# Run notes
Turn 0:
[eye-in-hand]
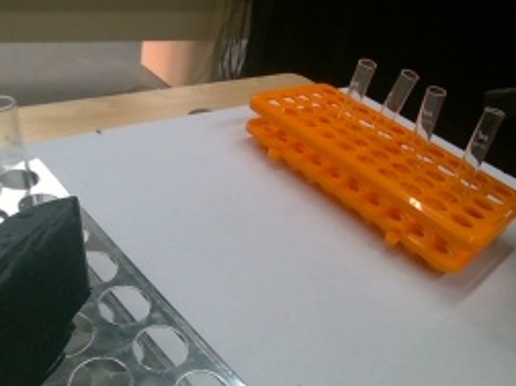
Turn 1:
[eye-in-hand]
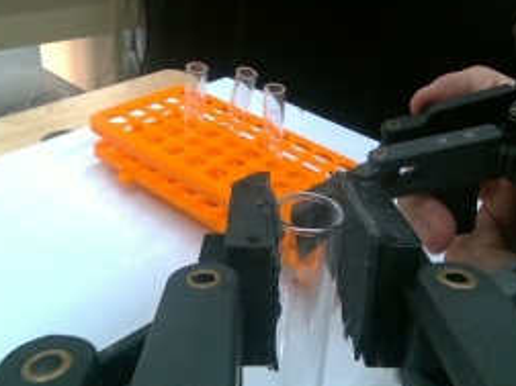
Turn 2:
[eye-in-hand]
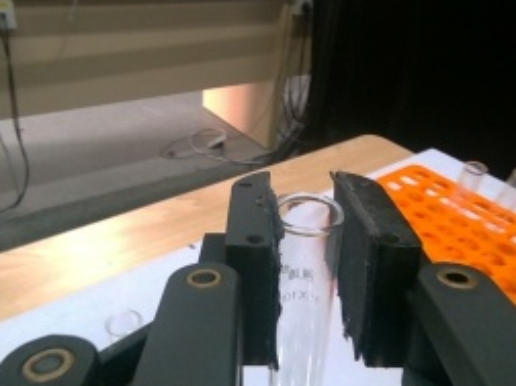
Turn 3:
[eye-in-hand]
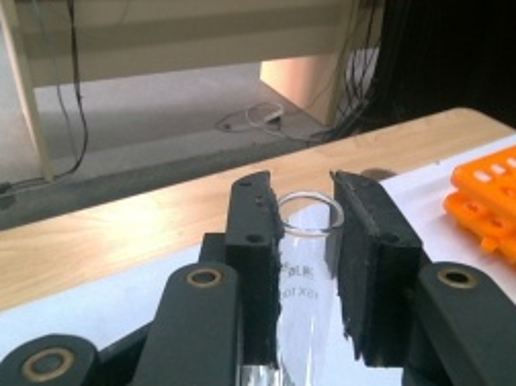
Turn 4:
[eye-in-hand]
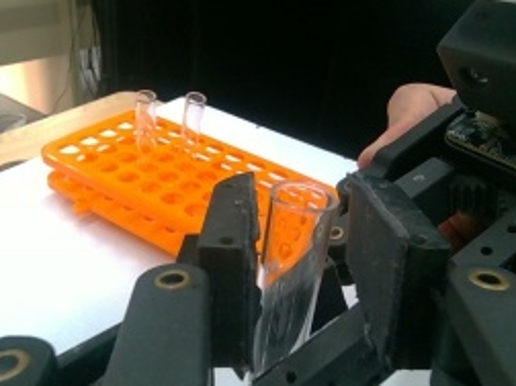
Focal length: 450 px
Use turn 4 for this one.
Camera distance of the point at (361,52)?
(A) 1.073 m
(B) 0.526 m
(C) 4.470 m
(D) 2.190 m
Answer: (A)
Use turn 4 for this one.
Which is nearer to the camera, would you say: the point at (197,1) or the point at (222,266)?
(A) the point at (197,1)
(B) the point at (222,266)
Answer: (B)
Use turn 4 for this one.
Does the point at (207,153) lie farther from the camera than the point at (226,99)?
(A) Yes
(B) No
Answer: (B)
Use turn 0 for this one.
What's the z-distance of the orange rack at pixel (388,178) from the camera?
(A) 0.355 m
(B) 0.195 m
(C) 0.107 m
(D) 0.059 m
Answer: (A)
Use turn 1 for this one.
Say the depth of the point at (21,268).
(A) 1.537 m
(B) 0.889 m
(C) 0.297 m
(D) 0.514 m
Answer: (C)
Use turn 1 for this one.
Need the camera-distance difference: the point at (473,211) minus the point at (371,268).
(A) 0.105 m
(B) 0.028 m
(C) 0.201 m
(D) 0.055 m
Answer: (A)
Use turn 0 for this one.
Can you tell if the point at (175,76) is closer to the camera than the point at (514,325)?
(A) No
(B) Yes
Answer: (A)
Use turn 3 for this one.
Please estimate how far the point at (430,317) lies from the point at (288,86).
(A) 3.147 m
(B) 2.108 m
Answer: (B)
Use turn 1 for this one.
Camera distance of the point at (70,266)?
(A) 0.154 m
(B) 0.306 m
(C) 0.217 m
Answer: (B)
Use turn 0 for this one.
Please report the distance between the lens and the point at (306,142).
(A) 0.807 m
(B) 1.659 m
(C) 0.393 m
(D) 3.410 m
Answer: (C)
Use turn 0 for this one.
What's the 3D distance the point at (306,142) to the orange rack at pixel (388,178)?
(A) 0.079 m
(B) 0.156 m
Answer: (A)
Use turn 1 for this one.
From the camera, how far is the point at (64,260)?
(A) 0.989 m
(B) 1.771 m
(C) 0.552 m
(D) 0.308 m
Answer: (D)
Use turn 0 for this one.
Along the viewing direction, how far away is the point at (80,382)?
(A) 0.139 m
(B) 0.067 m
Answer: (A)
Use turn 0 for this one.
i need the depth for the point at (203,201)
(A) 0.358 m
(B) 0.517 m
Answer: (A)
